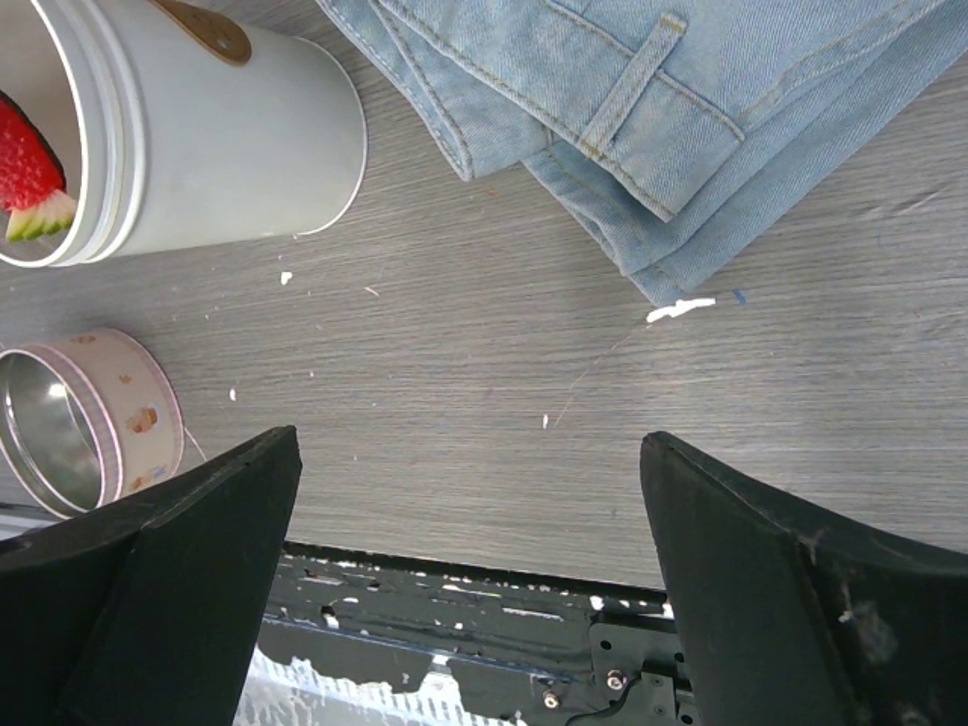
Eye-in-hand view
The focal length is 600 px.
Depth reading at the food located at (38, 204)?
approx. 0.231 metres

Operator question: is the denim cloth located at (676, 121) to the gripper's left in this view?
no

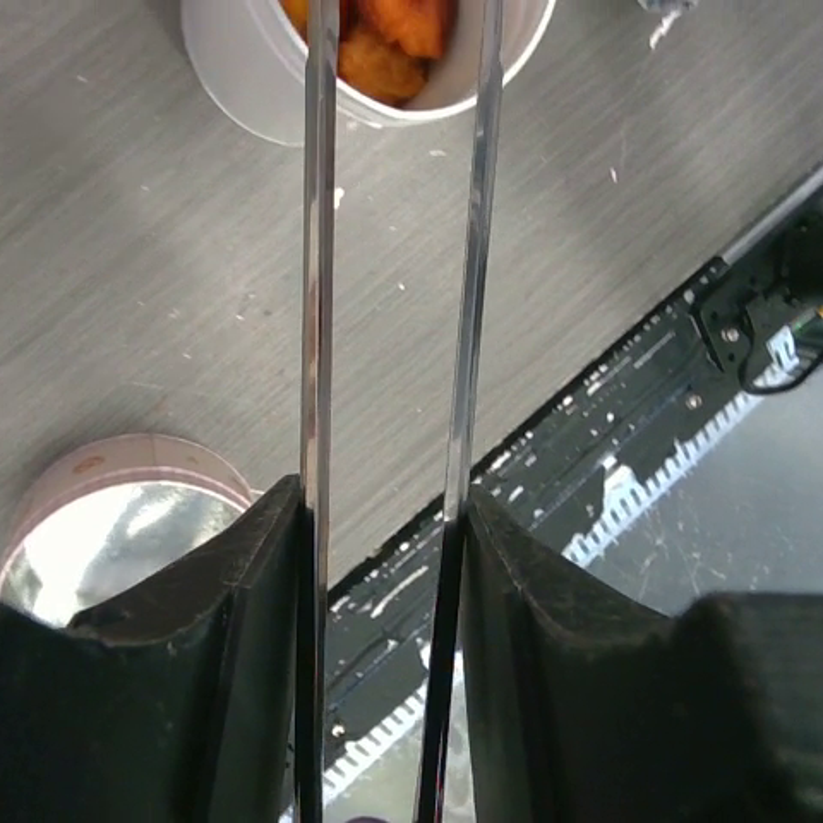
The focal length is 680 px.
Depth reading at the food located at (393, 38)?
approx. 0.278 metres

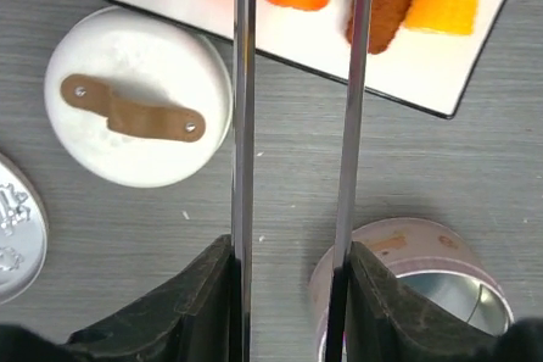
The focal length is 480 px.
Depth reading at the brown strap located at (129, 117)?
approx. 0.261 metres

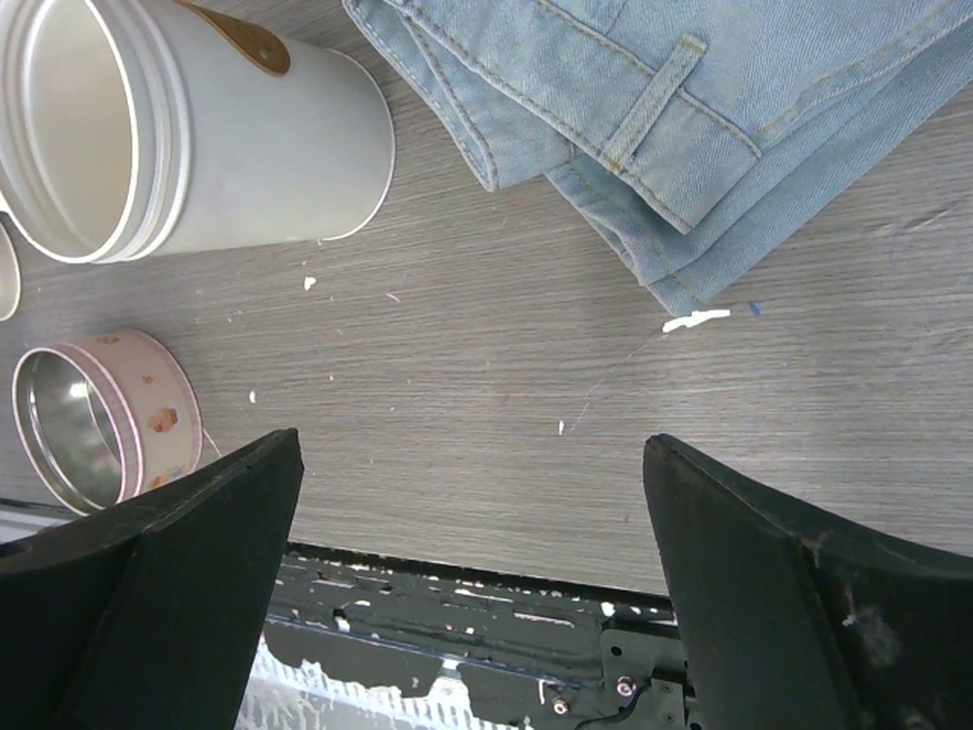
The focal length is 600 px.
Depth reading at the denim cloth located at (697, 125)?
approx. 0.232 metres

